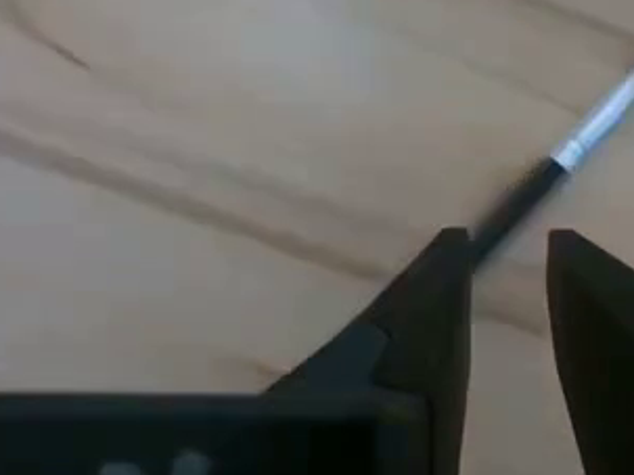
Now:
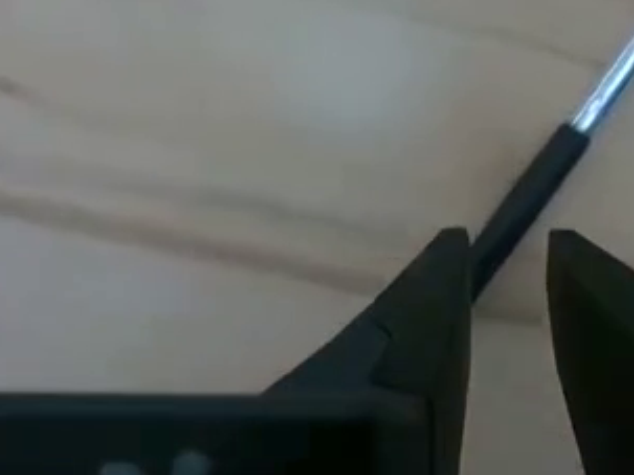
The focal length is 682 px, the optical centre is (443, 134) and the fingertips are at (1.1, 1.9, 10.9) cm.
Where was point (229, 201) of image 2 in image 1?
[245, 180]
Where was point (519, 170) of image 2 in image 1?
[504, 190]
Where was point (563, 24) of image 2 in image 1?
[555, 73]
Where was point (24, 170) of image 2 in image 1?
[68, 129]
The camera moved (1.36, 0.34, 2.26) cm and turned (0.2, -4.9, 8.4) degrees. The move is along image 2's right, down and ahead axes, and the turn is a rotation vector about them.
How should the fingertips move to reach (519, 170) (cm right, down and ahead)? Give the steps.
Match in image 1: (504, 190)
Lens distortion: small
Corrected for the turn = (504, 190) rotated by (-0.2, 4.9, -8.4) degrees = (571, 179)
Disparity in x = 571 − 519 = 52 px
Pixels from centre = 571 − 443 = 128 px
Depth = (focal length × move right − pixels from centre × move ahead) ÷ disparity = (682 × 1.36 − 128 × 2.26) ÷ 52 = (927.52 − 289.28) ÷ 52 = 638.24 ÷ 52 = 12.3 cm
Right of the camera = (x − centre x) × depth ÷ focal length = (519 − 443) × 12.3 ÷ 682 = 1.4 cm
Down from the camera = (y − centre y) × depth ÷ focal length = (170 − 134) × 12.3 ÷ 682 = 0.6 cm
Offset = (right, down, depth) − fingertips = (1.4, 0.6, 12.3) − (1.1, 1.9, 10.9) = (0.3, -1.3, 1.4) cm
Would the fingertips close on that exact spot? no
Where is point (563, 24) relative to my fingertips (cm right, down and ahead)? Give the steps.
Match in image 1: (555, 73)
Lens distortion: small
Corrected for the turn = (555, 73) rotated by (-0.2, 4.9, -8.4) degrees = (605, 54)
Disparity in x = 605 − 563 = 42 px
Pixels from centre = 605 − 443 = 162 px
Depth = (focal length × move right − pixels from centre × move ahead) ÷ disparity = (682 × 1.36 − 162 × 2.26) ÷ 42 = (927.52 − 366.12) ÷ 42 = 561.4 ÷ 42 = 13.4 cm
Right of the camera = (x − centre x) × depth ÷ focal length = (563 − 443) × 13.4 ÷ 682 = 2.4 cm
Down from the camera = (y − centre y) × depth ÷ focal length = (24 − 134) × 13.4 ÷ 682 = -2.2 cm
Offset = (right, down, depth) − fingertips = (2.4, -2.2, 13.4) − (1.1, 1.9, 10.9) = (1.3, -4.1, 2.5) cm
Would the fingertips close on that exact spot? no
